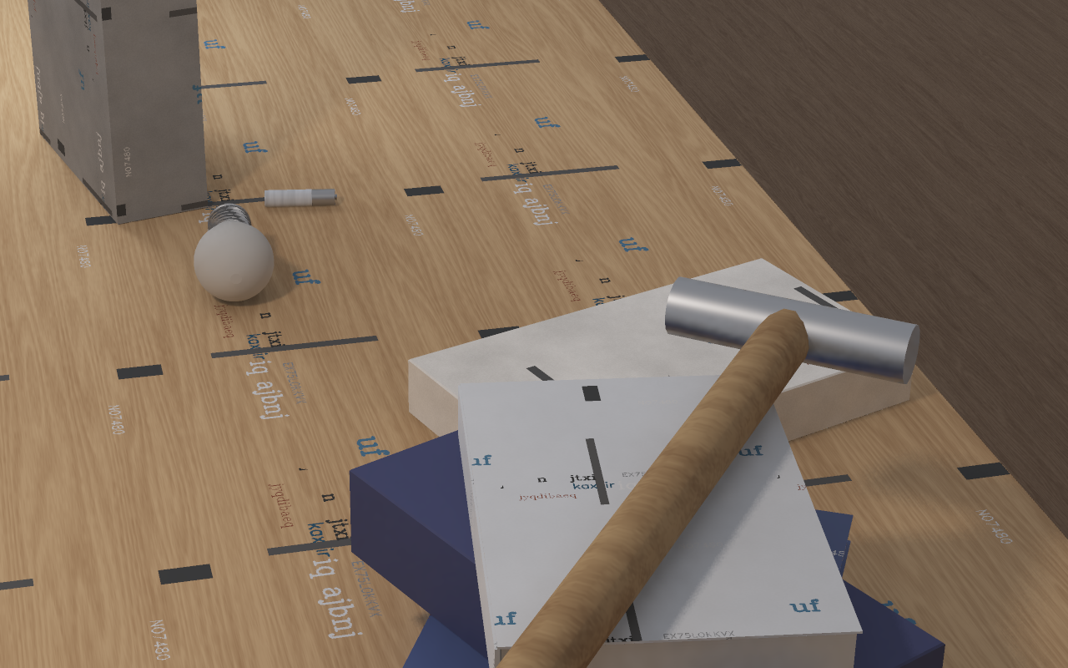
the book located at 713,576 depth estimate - 0.84 metres
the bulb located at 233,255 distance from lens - 1.25 metres
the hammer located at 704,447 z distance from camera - 0.88 metres
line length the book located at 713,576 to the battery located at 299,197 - 0.62 metres
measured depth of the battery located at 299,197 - 1.39 metres
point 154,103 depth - 1.35 metres
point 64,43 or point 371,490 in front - point 371,490
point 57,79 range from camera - 1.43 metres
